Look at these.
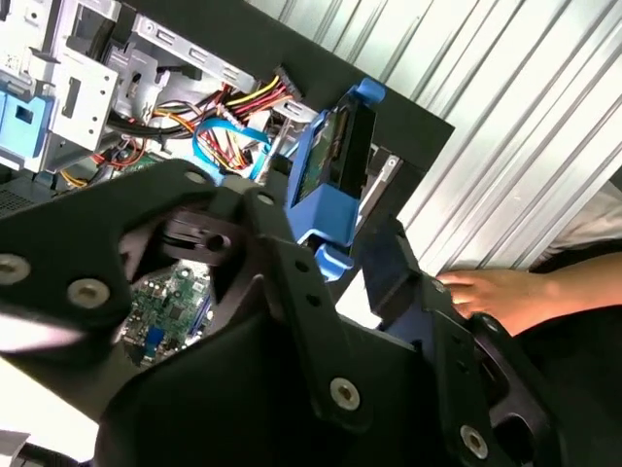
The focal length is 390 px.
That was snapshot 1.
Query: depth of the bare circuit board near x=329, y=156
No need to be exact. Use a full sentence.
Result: The estimated depth of the bare circuit board near x=329, y=156 from the camera is 0.21 m.
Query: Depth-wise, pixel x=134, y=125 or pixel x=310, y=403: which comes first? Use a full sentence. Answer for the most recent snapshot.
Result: Comparing pixel x=134, y=125 and pixel x=310, y=403, the smaller distance from the camera belongs to pixel x=310, y=403.
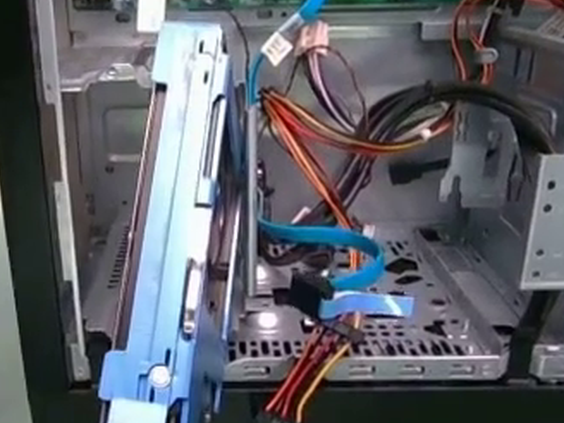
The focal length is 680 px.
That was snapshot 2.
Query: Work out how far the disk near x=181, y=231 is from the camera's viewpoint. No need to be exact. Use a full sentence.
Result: The z-distance from the camera to the disk near x=181, y=231 is 0.21 m.
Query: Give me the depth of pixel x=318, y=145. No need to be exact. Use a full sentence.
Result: Relative to the camera, pixel x=318, y=145 sits at a depth of 0.40 m.
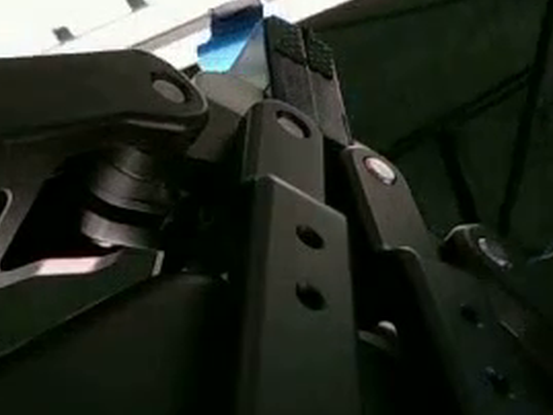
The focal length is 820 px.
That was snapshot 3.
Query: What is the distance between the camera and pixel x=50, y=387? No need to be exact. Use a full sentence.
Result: Along the camera's viewing axis, pixel x=50, y=387 is 0.07 m out.
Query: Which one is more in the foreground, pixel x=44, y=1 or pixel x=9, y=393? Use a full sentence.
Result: Of pixel x=44, y=1 and pixel x=9, y=393, the one in front from the camera's view is pixel x=9, y=393.
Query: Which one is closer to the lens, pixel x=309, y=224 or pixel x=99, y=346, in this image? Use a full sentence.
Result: Of pixel x=309, y=224 and pixel x=99, y=346, nearest the camera position is pixel x=99, y=346.
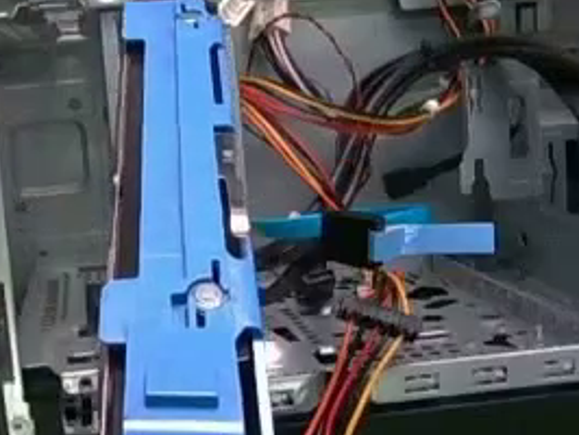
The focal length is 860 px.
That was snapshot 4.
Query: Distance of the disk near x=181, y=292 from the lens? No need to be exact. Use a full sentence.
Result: The distance from the camera to the disk near x=181, y=292 is 0.14 m.
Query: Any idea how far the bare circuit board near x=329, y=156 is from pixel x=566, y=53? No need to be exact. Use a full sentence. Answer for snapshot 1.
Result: A straight line from the bare circuit board near x=329, y=156 to pixel x=566, y=53 would be 0.36 m long.
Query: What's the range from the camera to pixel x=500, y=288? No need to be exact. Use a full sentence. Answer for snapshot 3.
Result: Pixel x=500, y=288 lies at roughly 0.12 m from the camera.
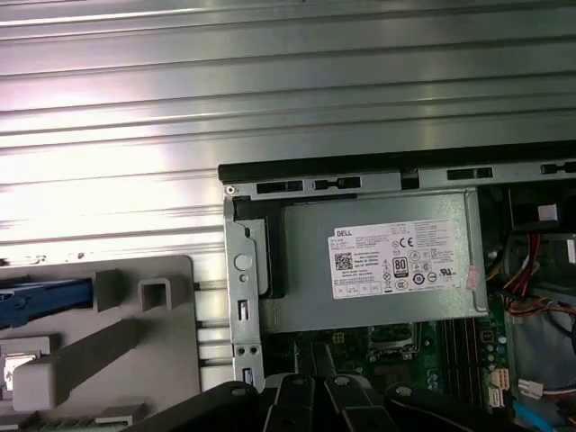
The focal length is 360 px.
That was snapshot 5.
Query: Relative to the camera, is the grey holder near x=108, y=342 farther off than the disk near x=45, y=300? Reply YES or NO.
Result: YES.
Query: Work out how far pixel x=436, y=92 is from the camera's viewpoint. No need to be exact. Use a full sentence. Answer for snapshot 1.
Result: Relative to the camera, pixel x=436, y=92 sits at a depth of 0.42 m.
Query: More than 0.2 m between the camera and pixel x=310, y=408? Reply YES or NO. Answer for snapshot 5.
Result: NO.
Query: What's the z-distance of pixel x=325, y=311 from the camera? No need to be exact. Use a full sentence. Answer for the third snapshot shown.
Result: The distance from the camera to pixel x=325, y=311 comes out to 0.09 m.
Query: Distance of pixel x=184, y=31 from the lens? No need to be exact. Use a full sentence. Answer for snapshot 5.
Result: The distance from the camera to pixel x=184, y=31 is 0.39 m.
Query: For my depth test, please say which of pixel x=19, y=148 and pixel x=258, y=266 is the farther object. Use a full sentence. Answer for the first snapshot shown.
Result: Checking pixel x=19, y=148 against pixel x=258, y=266, the farther from the camera turns out to be pixel x=19, y=148.
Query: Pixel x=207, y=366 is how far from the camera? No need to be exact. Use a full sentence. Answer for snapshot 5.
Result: The estimated depth of pixel x=207, y=366 from the camera is 0.37 m.
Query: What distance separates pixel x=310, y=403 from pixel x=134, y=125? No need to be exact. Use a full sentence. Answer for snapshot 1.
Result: Measured in 3D, the distance from pixel x=310, y=403 to pixel x=134, y=125 is 0.37 m.
